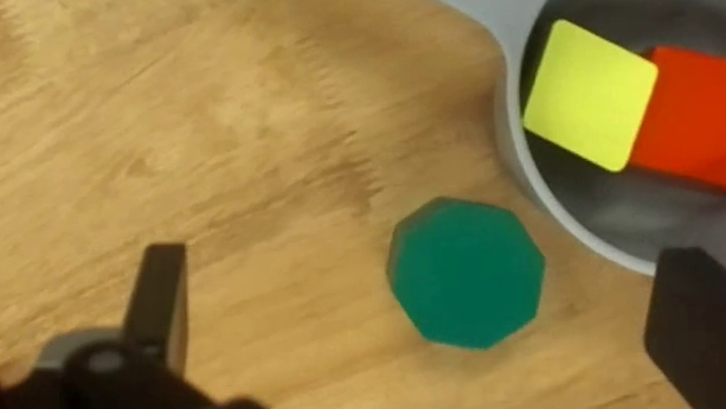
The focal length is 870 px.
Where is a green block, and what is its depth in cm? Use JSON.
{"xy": [464, 255], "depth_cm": 22.4}
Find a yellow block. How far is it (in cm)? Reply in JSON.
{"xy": [590, 95], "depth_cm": 22.0}
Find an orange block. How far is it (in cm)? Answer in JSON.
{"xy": [706, 127], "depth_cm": 22.4}
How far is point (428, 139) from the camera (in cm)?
26.3
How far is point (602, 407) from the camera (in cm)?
25.8
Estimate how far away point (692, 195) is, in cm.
24.7
